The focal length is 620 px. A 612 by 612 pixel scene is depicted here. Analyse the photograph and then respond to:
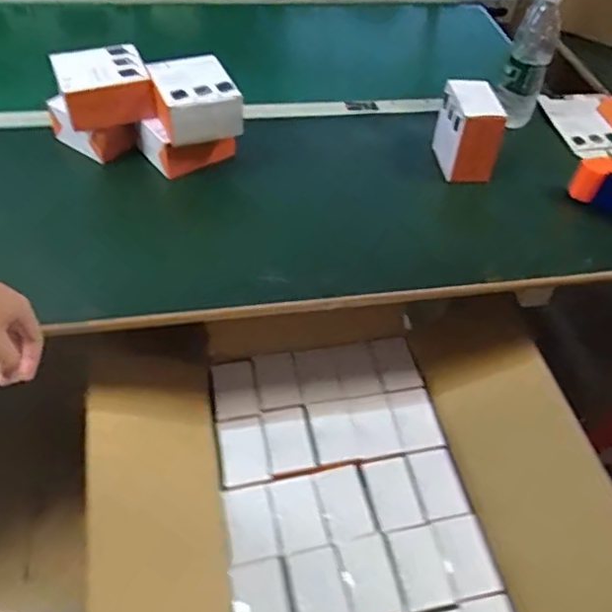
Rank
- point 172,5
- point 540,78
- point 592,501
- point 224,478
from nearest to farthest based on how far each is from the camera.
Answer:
point 592,501 < point 224,478 < point 540,78 < point 172,5

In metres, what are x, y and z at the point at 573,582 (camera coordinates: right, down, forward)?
(0.315, 0.325, 0.735)

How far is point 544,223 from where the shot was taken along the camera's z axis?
827 mm

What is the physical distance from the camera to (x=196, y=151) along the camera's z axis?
2.706 feet

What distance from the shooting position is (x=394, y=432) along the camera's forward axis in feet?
2.92

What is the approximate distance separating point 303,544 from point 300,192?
51.4 cm

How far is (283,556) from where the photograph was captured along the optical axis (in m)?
0.79

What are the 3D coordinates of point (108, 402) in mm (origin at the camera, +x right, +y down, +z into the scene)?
(-255, 123, 818)

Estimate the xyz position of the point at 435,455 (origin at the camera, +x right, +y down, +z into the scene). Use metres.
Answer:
(0.183, 0.208, 0.873)

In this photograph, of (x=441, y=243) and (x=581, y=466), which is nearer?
(x=581, y=466)

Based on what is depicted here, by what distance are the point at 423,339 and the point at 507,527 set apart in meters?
0.29

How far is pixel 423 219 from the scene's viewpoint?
2.981 ft

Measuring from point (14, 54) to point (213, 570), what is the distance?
3.392 feet

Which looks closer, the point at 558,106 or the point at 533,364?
the point at 533,364

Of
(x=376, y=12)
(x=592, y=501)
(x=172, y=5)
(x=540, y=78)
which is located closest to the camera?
(x=592, y=501)

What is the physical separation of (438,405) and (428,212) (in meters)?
0.29

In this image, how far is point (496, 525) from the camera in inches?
31.78

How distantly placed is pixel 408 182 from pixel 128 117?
16.26 inches

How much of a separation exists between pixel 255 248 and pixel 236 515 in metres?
0.40

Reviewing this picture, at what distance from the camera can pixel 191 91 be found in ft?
2.57

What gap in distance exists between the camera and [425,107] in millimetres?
979

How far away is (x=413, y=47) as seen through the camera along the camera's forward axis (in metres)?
1.38
